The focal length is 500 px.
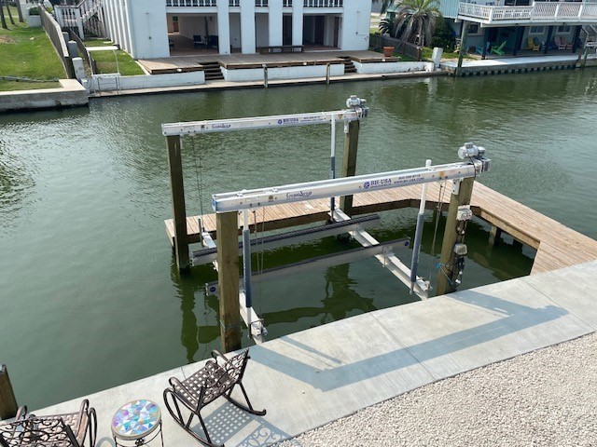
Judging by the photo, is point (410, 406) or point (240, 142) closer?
point (410, 406)

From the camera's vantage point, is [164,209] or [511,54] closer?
[164,209]

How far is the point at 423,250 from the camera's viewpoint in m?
12.5

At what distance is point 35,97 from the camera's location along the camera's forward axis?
23312 millimetres

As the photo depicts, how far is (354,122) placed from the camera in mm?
11109

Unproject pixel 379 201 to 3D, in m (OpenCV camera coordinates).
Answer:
(2.09, -0.57, 12.89)

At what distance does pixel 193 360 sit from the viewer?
890 centimetres

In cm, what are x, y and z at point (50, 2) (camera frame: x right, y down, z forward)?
(-2483, -2221, 5000)

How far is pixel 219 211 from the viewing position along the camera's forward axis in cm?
657

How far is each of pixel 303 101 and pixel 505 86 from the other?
1348 centimetres

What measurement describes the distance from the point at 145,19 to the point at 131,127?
12887 mm

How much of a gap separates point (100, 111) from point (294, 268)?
17.8 metres

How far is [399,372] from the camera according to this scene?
23.3ft

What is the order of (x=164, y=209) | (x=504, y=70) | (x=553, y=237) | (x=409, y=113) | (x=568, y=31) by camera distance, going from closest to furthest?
1. (x=553, y=237)
2. (x=164, y=209)
3. (x=409, y=113)
4. (x=504, y=70)
5. (x=568, y=31)

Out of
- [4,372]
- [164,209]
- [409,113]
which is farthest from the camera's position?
[409,113]

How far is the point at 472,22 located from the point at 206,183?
30.9 meters

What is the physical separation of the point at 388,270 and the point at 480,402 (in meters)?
5.04

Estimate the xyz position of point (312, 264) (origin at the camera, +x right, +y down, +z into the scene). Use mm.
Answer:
(271, 814, 10008)

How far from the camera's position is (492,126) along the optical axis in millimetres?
22609

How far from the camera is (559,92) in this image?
96.3ft

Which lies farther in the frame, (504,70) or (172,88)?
(504,70)

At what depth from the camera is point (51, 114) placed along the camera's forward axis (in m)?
23.3

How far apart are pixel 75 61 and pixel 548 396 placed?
26107 mm
